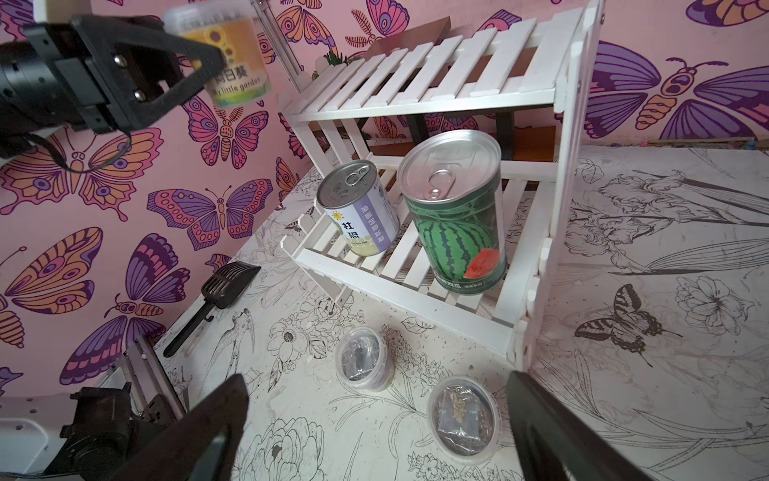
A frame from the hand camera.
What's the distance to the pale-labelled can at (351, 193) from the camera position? 11.5 in
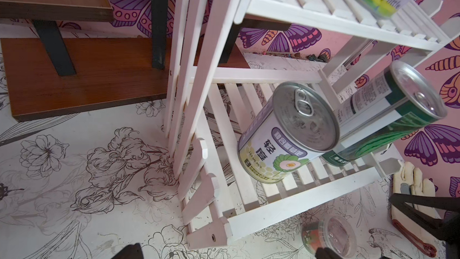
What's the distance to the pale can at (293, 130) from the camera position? 6.3 in
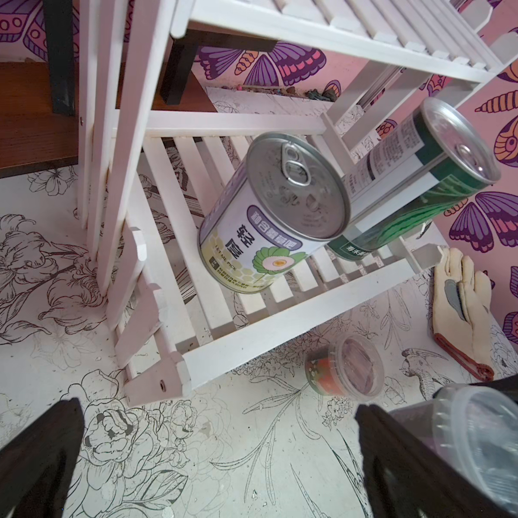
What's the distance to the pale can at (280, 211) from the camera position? 6.3 in
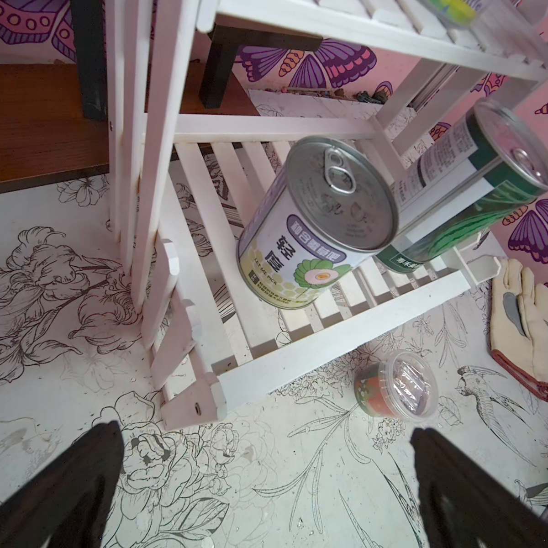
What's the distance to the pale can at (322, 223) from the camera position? 6.2 in
